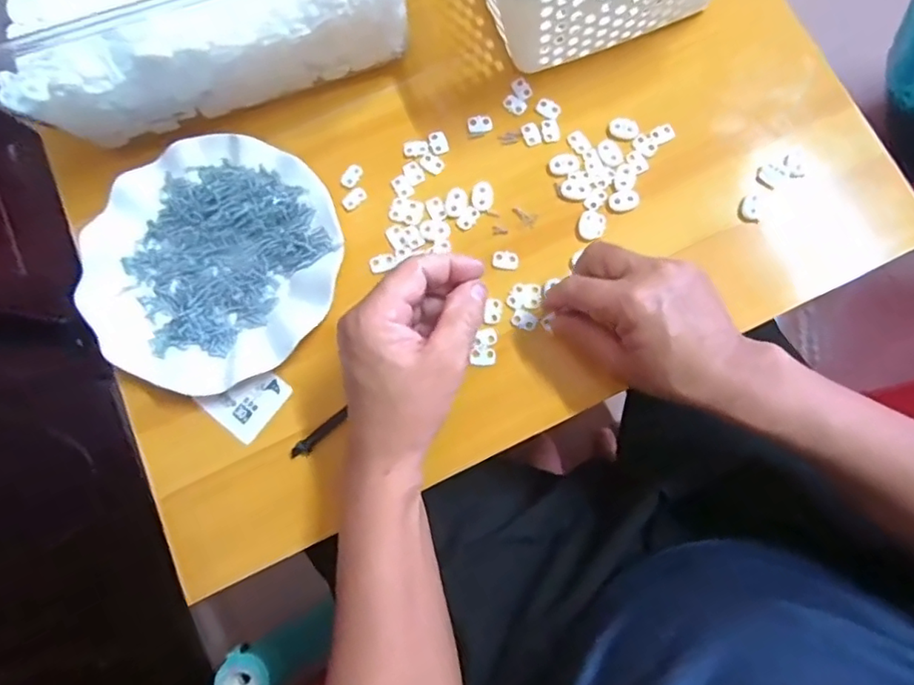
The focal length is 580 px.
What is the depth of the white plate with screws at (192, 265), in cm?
42.2
